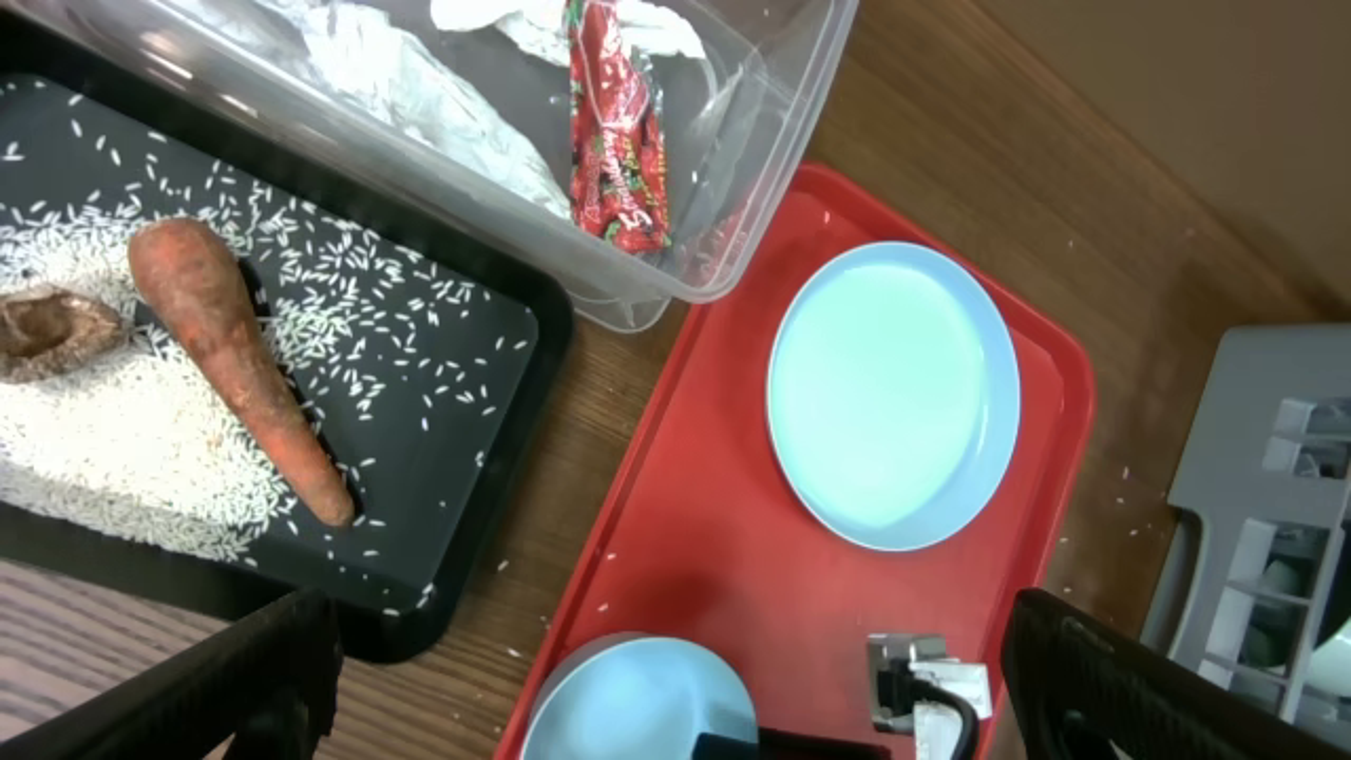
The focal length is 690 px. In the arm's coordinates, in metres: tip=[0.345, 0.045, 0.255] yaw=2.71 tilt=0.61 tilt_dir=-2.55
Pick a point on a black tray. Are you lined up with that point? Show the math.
Black tray: at (448, 495)
Going straight down, the gripper lands at: (494, 477)
Offset right in the image ≈ -0.021 m
Offset up in the image ≈ -0.010 m
Image right, in the arm's axes = (cos(yaw), sin(yaw)) = (cos(2.71), sin(2.71)) = (-0.908, 0.418)
Image up, in the arm's axes = (-sin(yaw), cos(yaw)) = (-0.418, -0.908)
Move = offset right · image right + offset up · image up = -0.021 · (-0.908, 0.418) + (-0.010) · (-0.418, -0.908) = (0.023, 0.000) m
Goal = tip + move = (0.345, 0.045) + (0.023, 0.000) = (0.368, 0.045) m
Length of the move = √(0.023² + 0.000²) = 0.023 m
Lined up (within 0.02 m)? 0.023 ≥ 0.02, so no
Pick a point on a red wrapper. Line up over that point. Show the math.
Red wrapper: at (621, 212)
Going straight down, the gripper lands at: (494, 477)
Offset right in the image ≈ 0.061 m
Offset up in the image ≈ 0.138 m
Image right, in the arm's axes = (cos(yaw), sin(yaw)) = (cos(2.71), sin(2.71)) = (-0.908, 0.418)
Image up, in the arm's axes = (-sin(yaw), cos(yaw)) = (-0.418, -0.908)
Move = offset right · image right + offset up · image up = 0.061 · (-0.908, 0.418) + 0.138 · (-0.418, -0.908) = (-0.113, -0.100) m
Goal = tip + move = (0.345, 0.045) + (-0.113, -0.100) = (0.232, -0.055) m
Length of the move = √((-0.113)² + (-0.100)²) = 0.151 m
Lined up before moving (within 0.02 m)? 0.151 ≥ 0.02, so no
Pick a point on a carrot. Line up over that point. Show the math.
Carrot: at (184, 271)
Going straight down, the gripper lands at: (494, 477)
Offset right in the image ≈ -0.126 m
Offset up in the image ≈ 0.085 m
Image right, in the arm's axes = (cos(yaw), sin(yaw)) = (cos(2.71), sin(2.71)) = (-0.908, 0.418)
Image up, in the arm's axes = (-sin(yaw), cos(yaw)) = (-0.418, -0.908)
Move = offset right · image right + offset up · image up = -0.126 · (-0.908, 0.418) + 0.085 · (-0.418, -0.908) = (0.079, -0.130) m
Goal = tip + move = (0.345, 0.045) + (0.079, -0.130) = (0.424, -0.085) m
Length of the move = √(0.079² + (-0.130)²) = 0.152 m
Lined up before moving (within 0.02 m)? 0.152 ≥ 0.02, so no
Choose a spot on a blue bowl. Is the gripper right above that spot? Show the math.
Blue bowl: at (644, 693)
Going straight down, the gripper lands at: (494, 477)
Offset right in the image ≈ 0.082 m
Offset up in the image ≈ -0.118 m
Image right, in the arm's axes = (cos(yaw), sin(yaw)) = (cos(2.71), sin(2.71)) = (-0.908, 0.418)
Image up, in the arm's axes = (-sin(yaw), cos(yaw)) = (-0.418, -0.908)
Move = offset right · image right + offset up · image up = 0.082 · (-0.908, 0.418) + (-0.118) · (-0.418, -0.908) = (-0.025, 0.141) m
Goal = tip + move = (0.345, 0.045) + (-0.025, 0.141) = (0.320, 0.186) m
Length of the move = √((-0.025)² + 0.141²) = 0.143 m
Lined up (within 0.02 m)? 0.143 ≥ 0.02, so no
